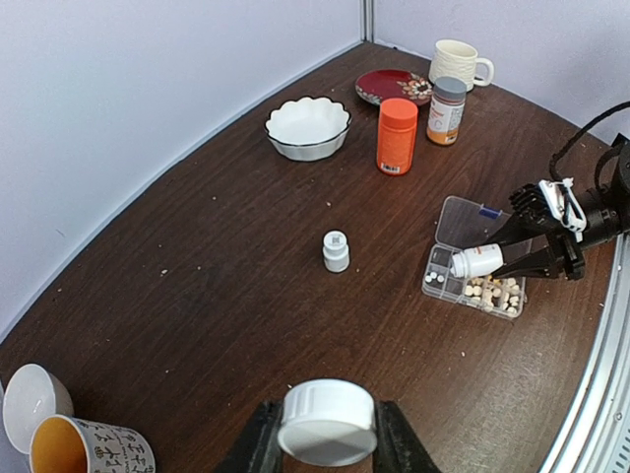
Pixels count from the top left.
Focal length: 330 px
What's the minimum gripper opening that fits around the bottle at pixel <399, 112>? 5.2cm
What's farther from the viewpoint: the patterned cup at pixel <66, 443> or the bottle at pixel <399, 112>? The bottle
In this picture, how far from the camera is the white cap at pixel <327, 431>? 8.0cm
